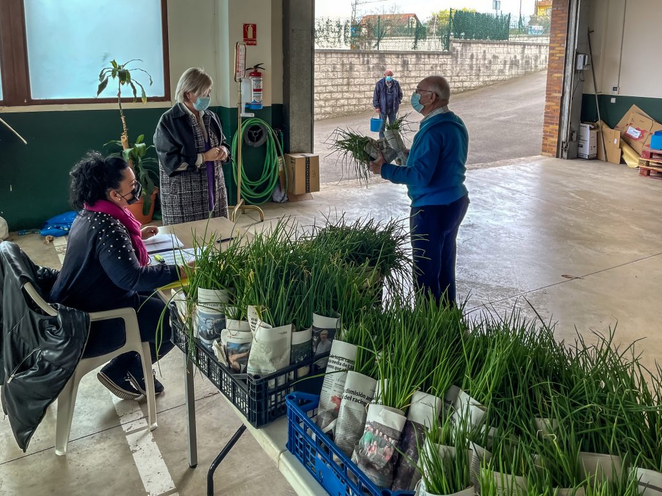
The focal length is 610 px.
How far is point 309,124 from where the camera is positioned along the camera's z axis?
7871 millimetres

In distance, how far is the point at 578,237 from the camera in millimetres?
6273

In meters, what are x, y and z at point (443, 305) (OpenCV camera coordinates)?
(0.35, 0.18, 1.91)

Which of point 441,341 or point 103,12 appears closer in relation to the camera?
point 441,341

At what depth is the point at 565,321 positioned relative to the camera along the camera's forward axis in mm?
4258

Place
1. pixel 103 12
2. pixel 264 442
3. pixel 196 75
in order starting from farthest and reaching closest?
pixel 103 12
pixel 196 75
pixel 264 442

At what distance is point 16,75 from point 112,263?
179 inches

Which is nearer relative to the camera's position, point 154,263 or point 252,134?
point 154,263

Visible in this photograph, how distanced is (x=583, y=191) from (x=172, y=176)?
6.17m

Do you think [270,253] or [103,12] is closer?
[270,253]

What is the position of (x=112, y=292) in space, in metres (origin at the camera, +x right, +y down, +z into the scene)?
(-0.96, 0.19, 2.68)

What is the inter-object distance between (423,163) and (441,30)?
16.1 m

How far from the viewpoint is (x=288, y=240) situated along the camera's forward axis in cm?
206

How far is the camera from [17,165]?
245 inches

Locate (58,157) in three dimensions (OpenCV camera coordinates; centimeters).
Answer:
(-287, -96, 641)

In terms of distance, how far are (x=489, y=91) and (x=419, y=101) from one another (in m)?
17.3

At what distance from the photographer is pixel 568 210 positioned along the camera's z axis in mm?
7340

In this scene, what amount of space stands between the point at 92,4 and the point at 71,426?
495cm

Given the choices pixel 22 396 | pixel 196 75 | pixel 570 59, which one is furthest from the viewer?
pixel 570 59

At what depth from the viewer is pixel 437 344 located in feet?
4.91

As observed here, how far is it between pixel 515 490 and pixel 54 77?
6.50m

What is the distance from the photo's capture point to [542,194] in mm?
8219

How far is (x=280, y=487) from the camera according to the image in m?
2.53
